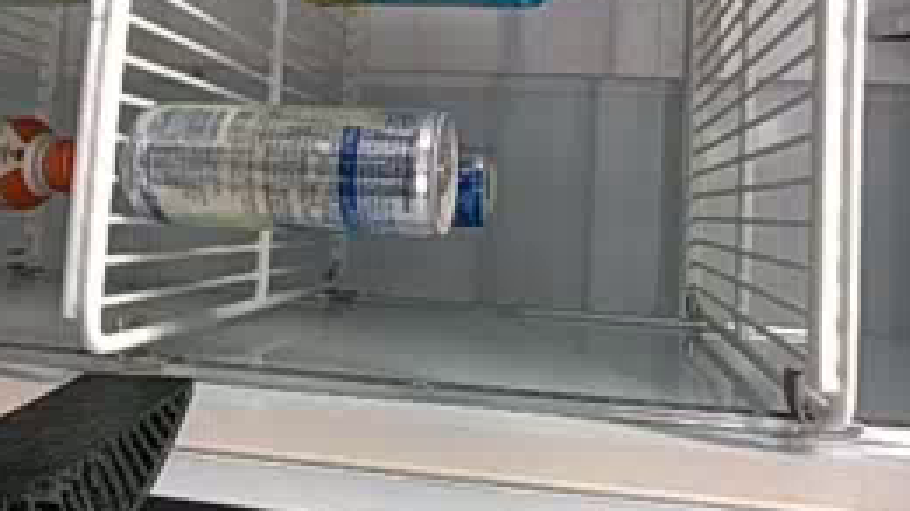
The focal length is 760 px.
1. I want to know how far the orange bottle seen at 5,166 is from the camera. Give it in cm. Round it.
50
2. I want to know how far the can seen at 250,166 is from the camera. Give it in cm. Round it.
31
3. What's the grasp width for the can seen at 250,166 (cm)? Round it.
5
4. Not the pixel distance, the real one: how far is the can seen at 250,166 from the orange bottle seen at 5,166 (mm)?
291
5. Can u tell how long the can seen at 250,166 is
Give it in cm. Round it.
14
